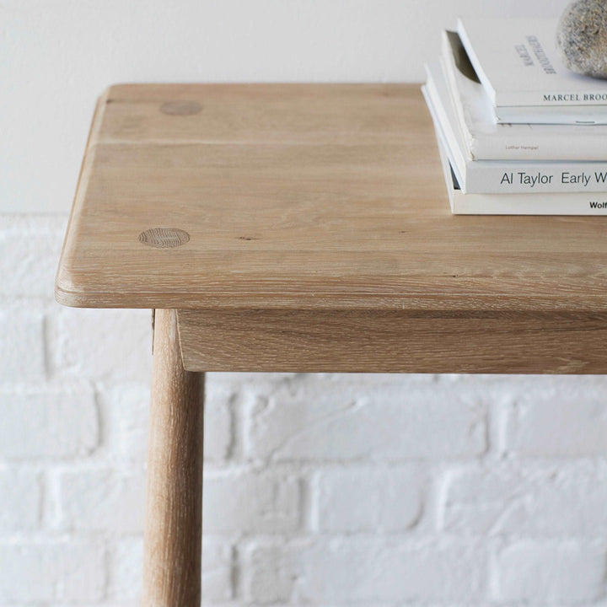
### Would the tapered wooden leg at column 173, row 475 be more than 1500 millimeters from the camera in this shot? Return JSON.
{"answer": false}

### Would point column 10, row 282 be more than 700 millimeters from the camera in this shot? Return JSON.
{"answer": true}

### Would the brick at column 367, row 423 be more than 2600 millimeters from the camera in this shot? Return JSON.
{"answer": false}

